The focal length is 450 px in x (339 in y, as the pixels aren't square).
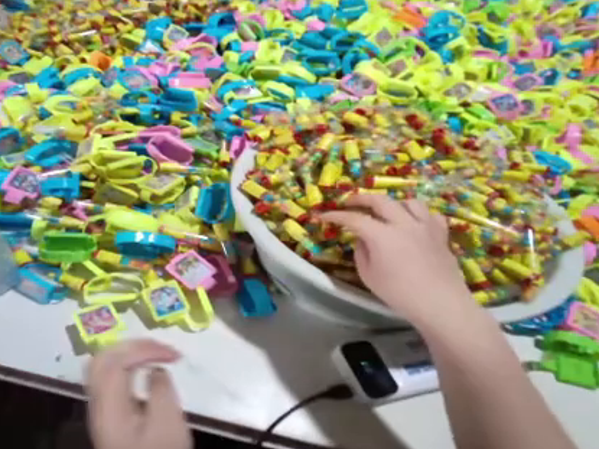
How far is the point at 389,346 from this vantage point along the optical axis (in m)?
0.462

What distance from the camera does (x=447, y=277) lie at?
1.085 ft

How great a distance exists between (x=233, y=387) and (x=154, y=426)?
0.543 ft

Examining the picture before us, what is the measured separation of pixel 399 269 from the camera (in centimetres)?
32.9

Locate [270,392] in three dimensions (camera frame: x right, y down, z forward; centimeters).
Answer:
(-3.0, 20.1, 42.4)

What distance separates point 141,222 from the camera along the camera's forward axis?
444 millimetres

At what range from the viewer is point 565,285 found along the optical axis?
437 mm

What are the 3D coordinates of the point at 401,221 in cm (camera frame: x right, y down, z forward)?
(7.3, -0.5, 34.9)

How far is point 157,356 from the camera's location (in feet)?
0.915

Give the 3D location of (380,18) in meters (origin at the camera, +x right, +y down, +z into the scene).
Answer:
(0.121, -0.423, 0.684)

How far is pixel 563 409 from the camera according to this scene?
636 millimetres

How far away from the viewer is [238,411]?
0.406 m

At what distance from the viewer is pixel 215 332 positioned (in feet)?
1.498
